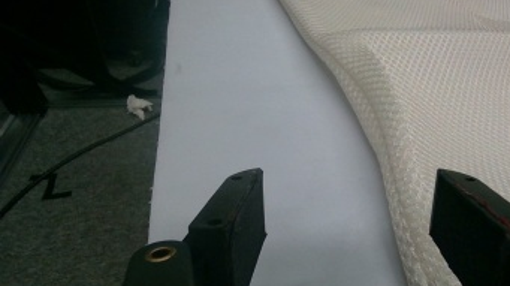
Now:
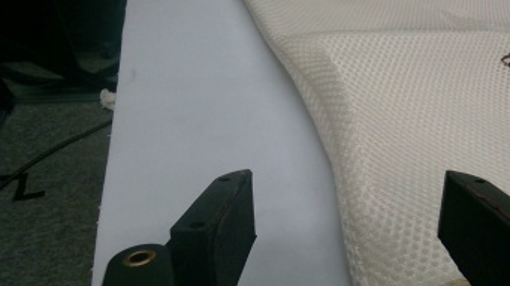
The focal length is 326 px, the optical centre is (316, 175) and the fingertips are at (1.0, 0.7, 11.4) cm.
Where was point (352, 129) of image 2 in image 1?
[400, 119]
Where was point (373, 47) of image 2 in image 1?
[413, 44]
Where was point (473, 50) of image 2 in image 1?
out of view
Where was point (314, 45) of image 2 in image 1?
[357, 41]
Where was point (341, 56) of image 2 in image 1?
[383, 52]
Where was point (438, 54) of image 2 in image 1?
[478, 53]
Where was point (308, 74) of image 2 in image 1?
[351, 68]
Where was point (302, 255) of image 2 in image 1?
[351, 241]
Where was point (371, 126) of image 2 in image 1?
[415, 119]
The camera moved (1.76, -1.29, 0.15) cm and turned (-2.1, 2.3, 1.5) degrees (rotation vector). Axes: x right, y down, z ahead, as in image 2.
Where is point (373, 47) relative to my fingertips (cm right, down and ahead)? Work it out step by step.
Match in image 1: (413, 44)
Lens distortion: small
With the camera's turn undone = (413, 44) rotated by (2.1, -2.3, -1.5) degrees = (397, 29)
Disparity in x = 397 - 373 = 24 px
Pixels from centre = 397 - 316 = 81 px
Depth = (focal length · move right - pixels from centre · move ahead) / disparity = (326 · 1.76 - 81 · 0.15) / 24 = (573.76 - 12.15) / 24 = 561.61 / 24 = 23.4 cm
Right of the camera = (x - centre x) · depth / focal length = (373 - 316) · 23.4 / 326 = 4.1 cm
Down from the camera = (y - centre y) · depth / focal length = (47 - 175) · 23.4 / 326 = -9.2 cm
Offset = (right, down, depth) - fingertips = (4.1, -9.2, 23.4) - (1.0, 0.7, 11.4) = (3.1, -9.9, 12.0) cm
Between the fingers? no
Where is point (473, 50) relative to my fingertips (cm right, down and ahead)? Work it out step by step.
Match in image 1: out of view, so can't triangulate
Estimated depth ≈ 24.3 cm
Right of the camera = (x - centre x) · depth / focal length = (473 - 316) · 24.3 / 326 = 11.7 cm
Down from the camera = (y - centre y) · depth / focal length = (50 - 175) · 24.3 / 326 = -9.3 cm
Offset = (right, down, depth) - fingertips = (11.7, -9.3, 24.3) - (1.0, 0.7, 11.4) = (10.7, -10.0, 12.9) cm
Between the fingers? no
